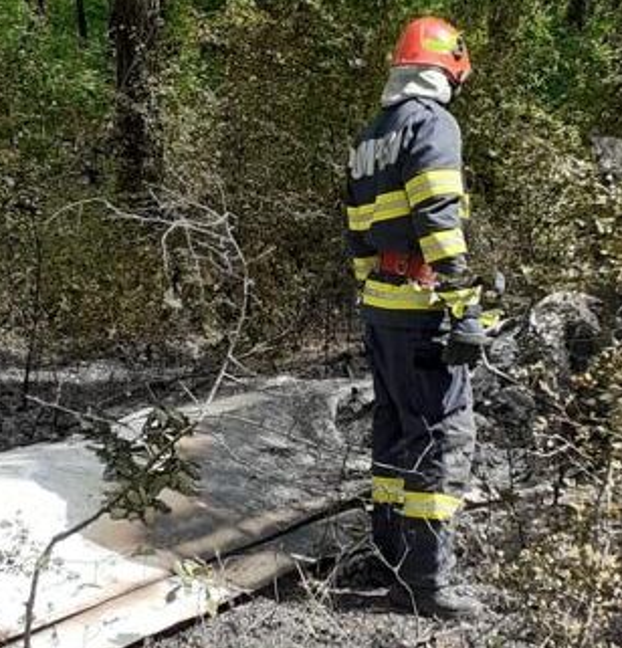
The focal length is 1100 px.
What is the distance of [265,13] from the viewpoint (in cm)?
707

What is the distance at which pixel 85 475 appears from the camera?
408 centimetres

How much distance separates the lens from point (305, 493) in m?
4.52

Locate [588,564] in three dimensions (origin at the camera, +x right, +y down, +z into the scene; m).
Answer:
(0.70, 0.61, 2.74)

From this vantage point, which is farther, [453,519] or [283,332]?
[283,332]

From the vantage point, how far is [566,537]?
2919mm

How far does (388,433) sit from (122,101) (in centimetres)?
376

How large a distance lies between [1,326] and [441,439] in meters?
3.38

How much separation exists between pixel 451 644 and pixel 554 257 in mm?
1980

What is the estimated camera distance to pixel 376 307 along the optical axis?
414 cm

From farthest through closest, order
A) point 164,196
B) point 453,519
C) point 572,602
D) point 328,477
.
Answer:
1. point 164,196
2. point 328,477
3. point 453,519
4. point 572,602

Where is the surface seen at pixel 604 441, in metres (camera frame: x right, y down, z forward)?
(0.94, 0.38, 3.48)

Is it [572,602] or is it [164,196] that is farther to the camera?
[164,196]

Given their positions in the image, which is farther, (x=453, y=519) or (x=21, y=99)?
(x=21, y=99)

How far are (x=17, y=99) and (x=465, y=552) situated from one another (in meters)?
4.36

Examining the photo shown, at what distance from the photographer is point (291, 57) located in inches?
261

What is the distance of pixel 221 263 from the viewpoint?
244 inches

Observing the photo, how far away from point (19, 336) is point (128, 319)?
820 mm

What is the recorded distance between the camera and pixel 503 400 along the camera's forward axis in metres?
5.20

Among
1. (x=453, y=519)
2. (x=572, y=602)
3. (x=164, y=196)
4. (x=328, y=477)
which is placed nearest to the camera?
(x=572, y=602)

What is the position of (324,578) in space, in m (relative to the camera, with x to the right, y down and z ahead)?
(0.05, 0.98, 4.21)

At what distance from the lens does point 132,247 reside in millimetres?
6281

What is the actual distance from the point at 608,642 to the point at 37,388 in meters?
4.21
